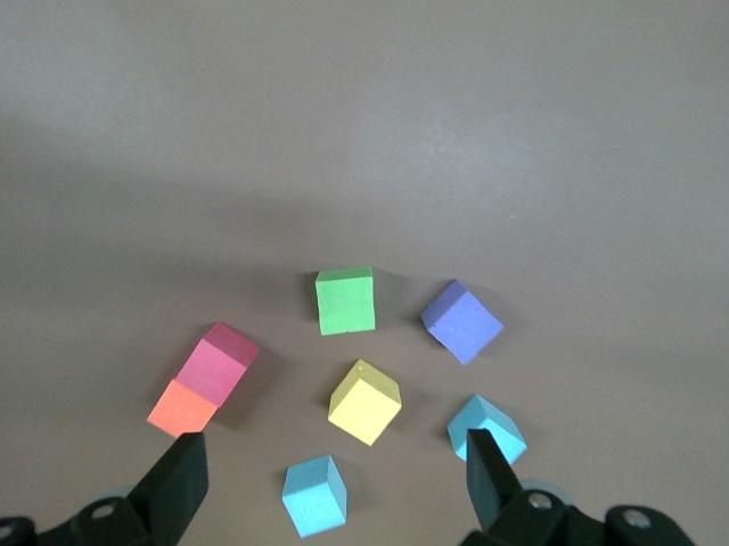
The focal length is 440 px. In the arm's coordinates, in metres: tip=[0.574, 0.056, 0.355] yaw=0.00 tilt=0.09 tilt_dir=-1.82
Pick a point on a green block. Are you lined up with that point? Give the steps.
Green block: pixel (345, 290)
Where the gripper would land: (361, 263)
Gap right in the picture ≈ -0.016 m
Gap up in the picture ≈ -0.019 m
Picture right, in the arm's axes = (cos(yaw), sin(yaw)) = (cos(0.00), sin(0.00)) = (1.000, 0.000)
Picture up, in the arm's axes = (-sin(yaw), cos(yaw)) = (0.000, 1.000)
Move = gap right × picture right + gap up × picture up = -0.016 × (1.000, 0.000) + (-0.019) × (0.000, 1.000) = (-0.016, -0.019) m
Goal = tip + move = (0.574, 0.056) + (-0.016, -0.019) = (0.558, 0.037) m
Length of the move = √((-0.016)² + (-0.019)²) = 0.025 m
Lined up (within 0.02 m)? 0.025 ≥ 0.02, so no
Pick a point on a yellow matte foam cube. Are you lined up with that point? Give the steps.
Yellow matte foam cube: pixel (366, 400)
Where the gripper would land: (361, 263)
Gap right in the picture ≈ 0.004 m
Gap up in the picture ≈ -0.146 m
Picture right, in the arm's axes = (cos(yaw), sin(yaw)) = (cos(0.00), sin(0.00)) = (1.000, 0.000)
Picture up, in the arm's axes = (-sin(yaw), cos(yaw)) = (0.000, 1.000)
Move = gap right × picture right + gap up × picture up = 0.004 × (1.000, 0.000) + (-0.146) × (0.000, 1.000) = (0.004, -0.146) m
Goal = tip + move = (0.574, 0.056) + (0.004, -0.146) = (0.578, -0.090) m
Length of the move = √(0.004² + (-0.146)²) = 0.146 m
Lined up (within 0.02 m)? 0.146 ≥ 0.02, so no
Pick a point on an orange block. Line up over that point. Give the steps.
Orange block: pixel (180, 412)
Where the gripper would land: (361, 263)
Gap right in the picture ≈ -0.205 m
Gap up in the picture ≈ -0.158 m
Picture right, in the arm's axes = (cos(yaw), sin(yaw)) = (cos(0.00), sin(0.00)) = (1.000, 0.000)
Picture up, in the arm's axes = (-sin(yaw), cos(yaw)) = (0.000, 1.000)
Move = gap right × picture right + gap up × picture up = -0.205 × (1.000, 0.000) + (-0.158) × (0.000, 1.000) = (-0.205, -0.158) m
Goal = tip + move = (0.574, 0.056) + (-0.205, -0.158) = (0.369, -0.102) m
Length of the move = √((-0.205)² + (-0.158)²) = 0.259 m
Lined up already (within 0.02 m)? 0.259 ≥ 0.02, so no
